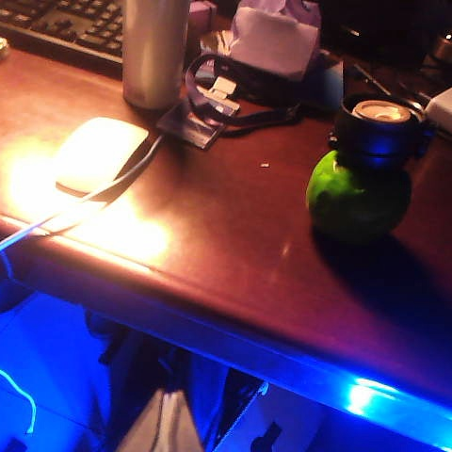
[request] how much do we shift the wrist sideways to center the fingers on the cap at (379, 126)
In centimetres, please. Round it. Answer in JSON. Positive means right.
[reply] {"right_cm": 13}
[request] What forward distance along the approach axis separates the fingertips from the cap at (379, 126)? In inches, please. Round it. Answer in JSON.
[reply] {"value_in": 9}
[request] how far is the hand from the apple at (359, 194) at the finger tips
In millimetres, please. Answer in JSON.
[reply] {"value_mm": 266}
